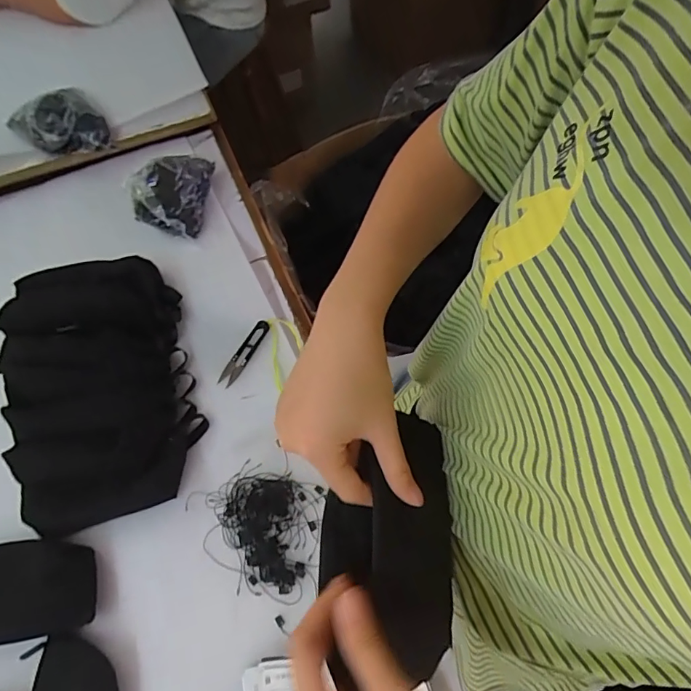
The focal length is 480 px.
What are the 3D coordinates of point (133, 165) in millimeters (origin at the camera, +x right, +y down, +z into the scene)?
(-369, -313, 841)

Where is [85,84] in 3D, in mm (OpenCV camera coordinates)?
(-692, -694, 1286)

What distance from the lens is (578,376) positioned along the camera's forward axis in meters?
0.215

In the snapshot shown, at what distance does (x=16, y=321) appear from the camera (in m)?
0.601

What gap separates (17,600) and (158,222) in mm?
518

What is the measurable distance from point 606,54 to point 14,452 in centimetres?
66.6

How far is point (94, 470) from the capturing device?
1.807ft

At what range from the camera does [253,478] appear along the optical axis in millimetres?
574

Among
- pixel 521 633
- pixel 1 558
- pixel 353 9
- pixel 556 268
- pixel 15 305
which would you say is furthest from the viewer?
pixel 353 9

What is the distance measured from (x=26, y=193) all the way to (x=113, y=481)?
0.558m

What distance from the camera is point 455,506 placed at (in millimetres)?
330

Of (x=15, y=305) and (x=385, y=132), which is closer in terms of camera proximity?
(x=15, y=305)

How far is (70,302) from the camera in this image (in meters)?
0.622

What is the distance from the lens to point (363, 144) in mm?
1169

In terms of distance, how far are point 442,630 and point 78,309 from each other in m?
0.560

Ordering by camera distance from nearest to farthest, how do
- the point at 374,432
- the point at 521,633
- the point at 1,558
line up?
1. the point at 374,432
2. the point at 521,633
3. the point at 1,558

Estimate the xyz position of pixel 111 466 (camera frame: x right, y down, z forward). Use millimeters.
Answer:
(-268, 139, 553)

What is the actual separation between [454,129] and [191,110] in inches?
26.14

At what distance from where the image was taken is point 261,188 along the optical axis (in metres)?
1.057

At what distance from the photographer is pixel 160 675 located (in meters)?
0.491

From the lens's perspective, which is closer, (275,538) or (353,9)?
(275,538)

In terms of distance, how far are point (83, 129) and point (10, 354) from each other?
1.379 feet

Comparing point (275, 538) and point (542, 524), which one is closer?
point (542, 524)
